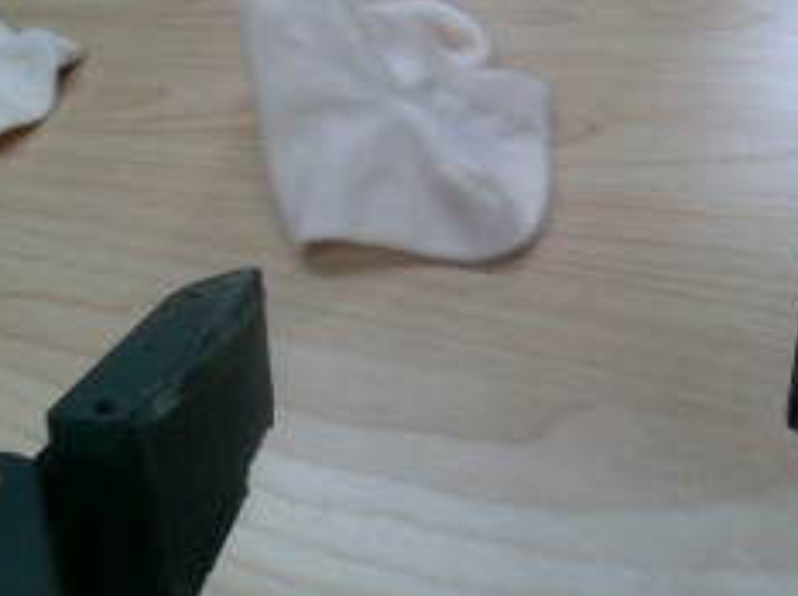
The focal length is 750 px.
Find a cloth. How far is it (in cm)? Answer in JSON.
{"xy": [405, 128], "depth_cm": 22.7}
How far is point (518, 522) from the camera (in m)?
0.162
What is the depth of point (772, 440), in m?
0.163
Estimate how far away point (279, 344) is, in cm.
20.2
